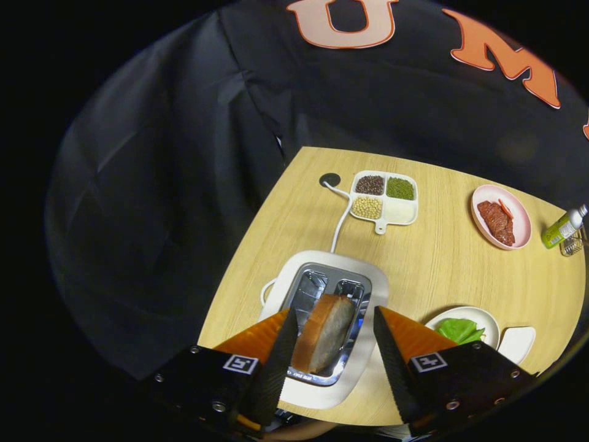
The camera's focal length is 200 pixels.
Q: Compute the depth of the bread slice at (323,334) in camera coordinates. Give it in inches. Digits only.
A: 5.2
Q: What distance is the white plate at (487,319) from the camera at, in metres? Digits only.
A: 0.185
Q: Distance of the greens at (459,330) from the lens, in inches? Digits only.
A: 7.8
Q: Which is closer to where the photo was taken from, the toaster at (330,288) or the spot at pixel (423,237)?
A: toaster at (330,288)
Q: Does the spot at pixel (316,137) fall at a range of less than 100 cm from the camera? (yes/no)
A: Yes.
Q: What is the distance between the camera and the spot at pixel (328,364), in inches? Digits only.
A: 5.5
